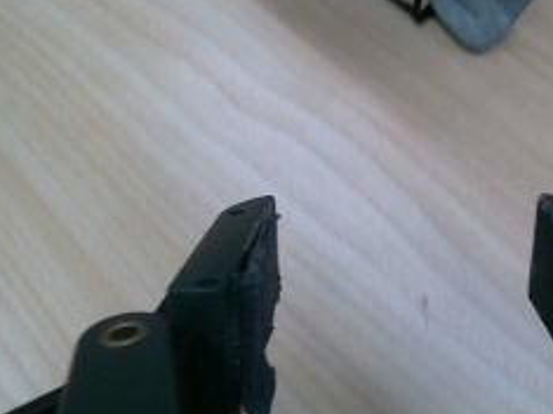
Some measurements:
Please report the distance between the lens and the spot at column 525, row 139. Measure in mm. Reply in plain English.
I'd say 186 millimeters.

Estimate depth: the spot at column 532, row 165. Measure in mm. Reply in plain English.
Estimated at 181 millimeters.

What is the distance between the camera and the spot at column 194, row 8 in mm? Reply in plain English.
It's about 212 millimeters away.

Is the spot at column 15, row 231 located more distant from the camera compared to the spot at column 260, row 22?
No.

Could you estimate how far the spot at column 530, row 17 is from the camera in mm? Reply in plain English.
Close to 218 millimeters.

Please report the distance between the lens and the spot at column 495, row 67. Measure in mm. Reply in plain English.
It's roughly 203 millimeters from the lens.

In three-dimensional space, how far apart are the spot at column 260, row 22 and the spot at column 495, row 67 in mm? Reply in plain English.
~99 millimeters

